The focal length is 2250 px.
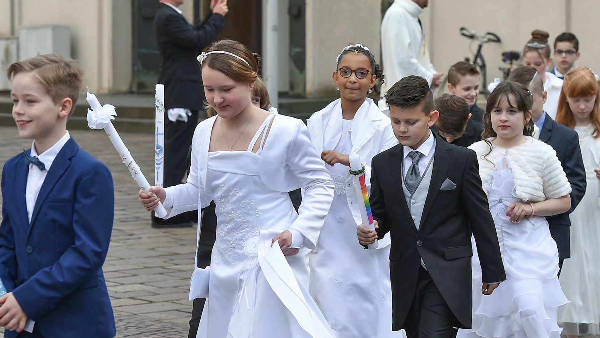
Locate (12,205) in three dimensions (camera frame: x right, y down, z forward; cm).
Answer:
(-101, 13, 790)

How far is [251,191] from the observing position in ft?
30.1

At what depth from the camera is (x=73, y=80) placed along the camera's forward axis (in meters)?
8.16

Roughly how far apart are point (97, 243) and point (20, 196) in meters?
0.33

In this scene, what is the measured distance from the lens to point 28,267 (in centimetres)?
785

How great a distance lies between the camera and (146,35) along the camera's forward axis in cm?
4856

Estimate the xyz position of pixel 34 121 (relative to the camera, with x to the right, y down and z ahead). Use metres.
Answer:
(-0.93, -0.17, 7.86)

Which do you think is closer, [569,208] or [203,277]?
[203,277]

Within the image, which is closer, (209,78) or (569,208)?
(209,78)

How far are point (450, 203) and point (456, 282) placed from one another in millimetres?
346

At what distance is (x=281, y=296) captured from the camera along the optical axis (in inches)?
345

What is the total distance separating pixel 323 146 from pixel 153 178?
16268mm

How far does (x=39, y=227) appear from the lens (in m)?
7.83

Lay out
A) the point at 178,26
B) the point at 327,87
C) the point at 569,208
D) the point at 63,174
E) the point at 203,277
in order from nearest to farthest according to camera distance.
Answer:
1. the point at 63,174
2. the point at 203,277
3. the point at 569,208
4. the point at 178,26
5. the point at 327,87

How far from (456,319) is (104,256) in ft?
6.93

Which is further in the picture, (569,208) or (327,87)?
(327,87)

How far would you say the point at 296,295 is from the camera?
29.1 ft

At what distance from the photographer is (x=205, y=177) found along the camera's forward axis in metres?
9.31

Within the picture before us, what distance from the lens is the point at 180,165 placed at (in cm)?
2149

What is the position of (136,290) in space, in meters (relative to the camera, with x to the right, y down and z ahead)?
(-1.17, 0.86, 16.04)

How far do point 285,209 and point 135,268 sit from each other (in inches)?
331

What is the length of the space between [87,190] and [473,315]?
11.2ft

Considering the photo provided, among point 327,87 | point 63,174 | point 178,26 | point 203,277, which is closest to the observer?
point 63,174
